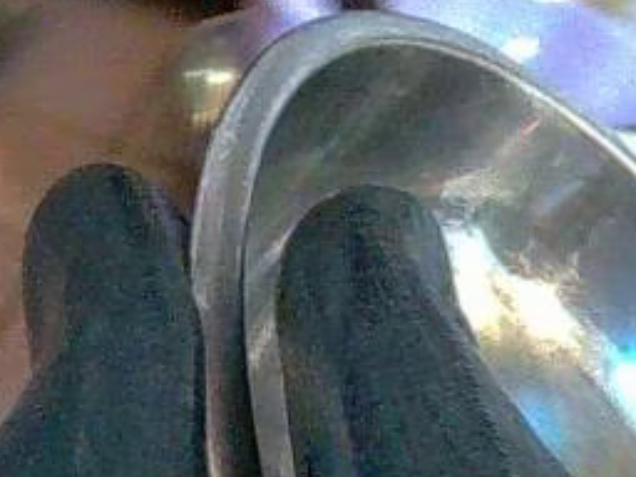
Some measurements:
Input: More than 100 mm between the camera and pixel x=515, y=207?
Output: Yes.
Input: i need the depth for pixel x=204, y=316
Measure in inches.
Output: 3.3 in.
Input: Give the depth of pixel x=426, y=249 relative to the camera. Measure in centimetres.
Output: 9.9 cm.
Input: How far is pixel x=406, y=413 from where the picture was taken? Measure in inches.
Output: 2.8 in.
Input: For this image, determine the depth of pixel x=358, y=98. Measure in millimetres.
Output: 149 mm.
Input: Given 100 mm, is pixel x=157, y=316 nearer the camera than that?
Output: Yes.
